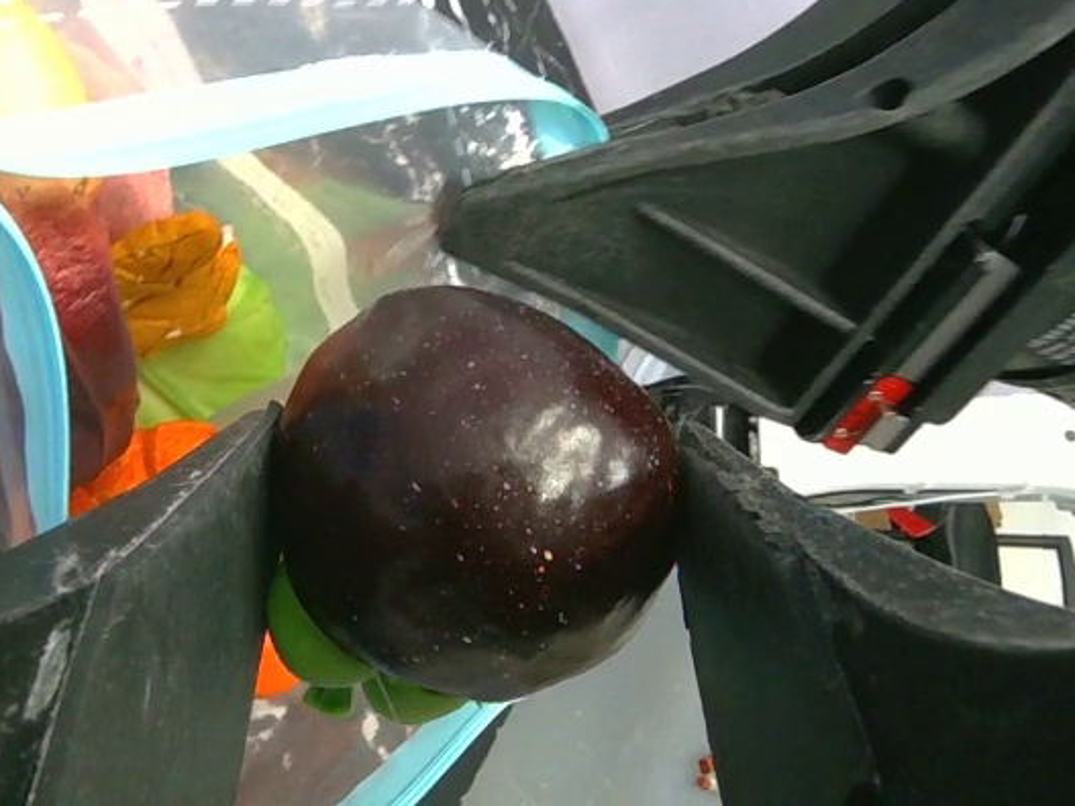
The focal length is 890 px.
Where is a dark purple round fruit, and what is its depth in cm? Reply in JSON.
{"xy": [476, 484], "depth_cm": 11.3}
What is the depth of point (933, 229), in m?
0.159
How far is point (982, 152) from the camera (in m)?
0.153
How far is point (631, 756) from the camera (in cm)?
63.4
